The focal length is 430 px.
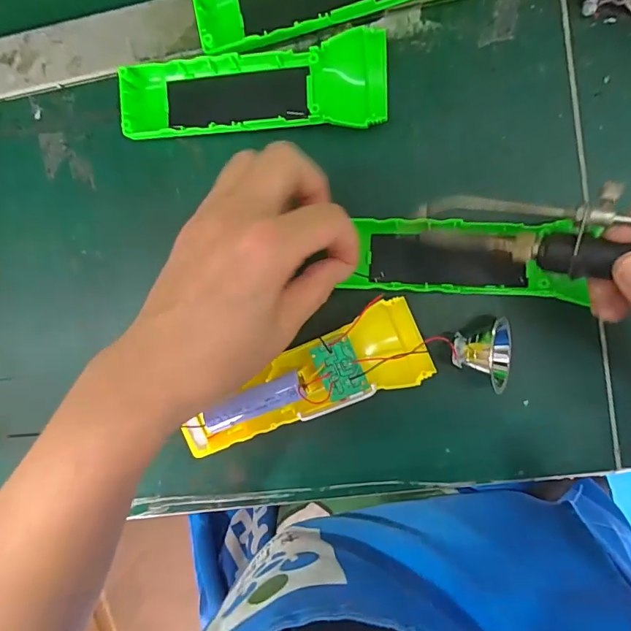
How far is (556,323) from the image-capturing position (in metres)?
0.266

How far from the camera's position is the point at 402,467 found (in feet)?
0.943

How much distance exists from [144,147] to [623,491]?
76.9 centimetres

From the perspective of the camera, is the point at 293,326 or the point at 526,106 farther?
the point at 526,106

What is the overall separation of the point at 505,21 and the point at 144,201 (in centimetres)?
25.0

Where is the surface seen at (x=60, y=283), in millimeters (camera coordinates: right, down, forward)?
(-176, -22, 300)

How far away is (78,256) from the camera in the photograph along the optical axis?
0.298m

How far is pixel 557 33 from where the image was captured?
25.4 cm

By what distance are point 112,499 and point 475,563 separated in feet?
0.540

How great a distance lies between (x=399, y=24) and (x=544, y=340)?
213mm

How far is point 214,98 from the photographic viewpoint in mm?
283

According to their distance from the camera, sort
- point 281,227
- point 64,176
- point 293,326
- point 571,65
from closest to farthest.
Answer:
point 281,227, point 293,326, point 571,65, point 64,176

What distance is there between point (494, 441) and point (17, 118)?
382mm

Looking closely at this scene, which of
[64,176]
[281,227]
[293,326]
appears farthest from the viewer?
[64,176]

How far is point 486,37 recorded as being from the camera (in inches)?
10.16

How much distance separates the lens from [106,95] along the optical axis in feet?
0.945

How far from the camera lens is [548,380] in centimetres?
26.9

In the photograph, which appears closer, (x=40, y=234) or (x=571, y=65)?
(x=571, y=65)

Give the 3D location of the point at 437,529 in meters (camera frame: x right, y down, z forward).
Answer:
(0.063, 0.110, 0.223)

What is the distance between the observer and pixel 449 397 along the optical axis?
28.3 cm

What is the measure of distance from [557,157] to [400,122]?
9.6 centimetres

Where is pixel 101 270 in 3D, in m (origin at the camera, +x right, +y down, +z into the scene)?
(-0.147, -0.031, 0.298)

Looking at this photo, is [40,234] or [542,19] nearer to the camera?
[542,19]
